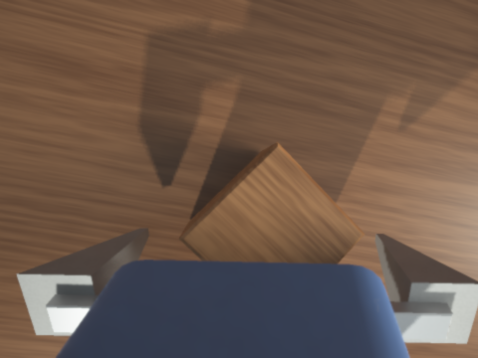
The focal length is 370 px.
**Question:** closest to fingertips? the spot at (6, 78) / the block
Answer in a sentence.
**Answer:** It's the block.

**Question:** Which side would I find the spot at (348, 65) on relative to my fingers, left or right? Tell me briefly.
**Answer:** Should be right.

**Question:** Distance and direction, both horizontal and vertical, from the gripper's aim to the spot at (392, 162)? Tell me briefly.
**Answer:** 7.0 centimetres right and 1.6 centimetres up, roughly.

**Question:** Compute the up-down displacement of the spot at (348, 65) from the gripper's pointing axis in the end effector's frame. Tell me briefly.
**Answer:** Looks like 6.6 centimetres up.

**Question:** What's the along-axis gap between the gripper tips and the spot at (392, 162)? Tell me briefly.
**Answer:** Around 5.0 centimetres to go.

